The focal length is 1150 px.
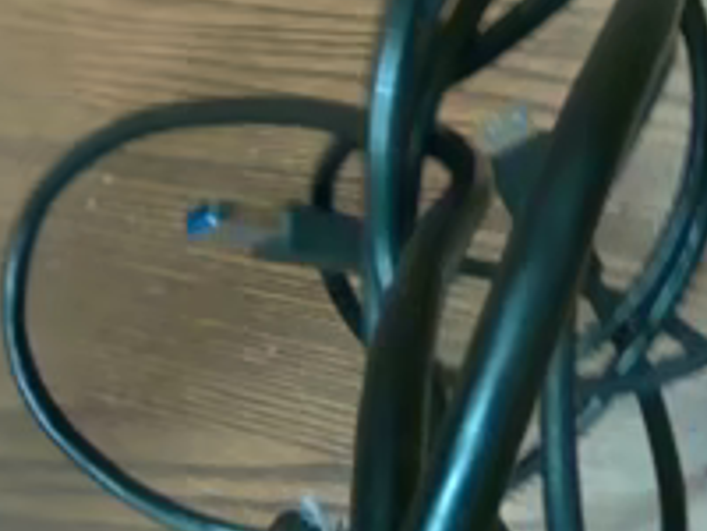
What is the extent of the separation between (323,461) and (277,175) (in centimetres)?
9.8

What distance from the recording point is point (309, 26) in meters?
0.399

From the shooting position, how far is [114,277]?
1.394 feet

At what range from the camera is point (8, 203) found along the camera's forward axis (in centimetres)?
45.6

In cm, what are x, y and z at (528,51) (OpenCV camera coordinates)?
(5.6, -6.8, 35.7)

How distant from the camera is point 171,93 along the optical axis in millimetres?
425

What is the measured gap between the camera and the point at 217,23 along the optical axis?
0.420 metres

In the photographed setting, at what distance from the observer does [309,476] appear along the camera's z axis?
374 millimetres

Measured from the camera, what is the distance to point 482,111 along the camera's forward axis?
36.2cm

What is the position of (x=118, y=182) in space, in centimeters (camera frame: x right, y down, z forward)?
(-8.7, -3.2, 43.1)

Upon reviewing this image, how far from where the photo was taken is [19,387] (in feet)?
1.413

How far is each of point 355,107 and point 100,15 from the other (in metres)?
0.125

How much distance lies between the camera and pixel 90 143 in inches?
17.34

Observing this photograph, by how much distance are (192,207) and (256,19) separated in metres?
0.071

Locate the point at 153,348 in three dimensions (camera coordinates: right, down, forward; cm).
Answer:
(-7.0, 2.8, 41.2)
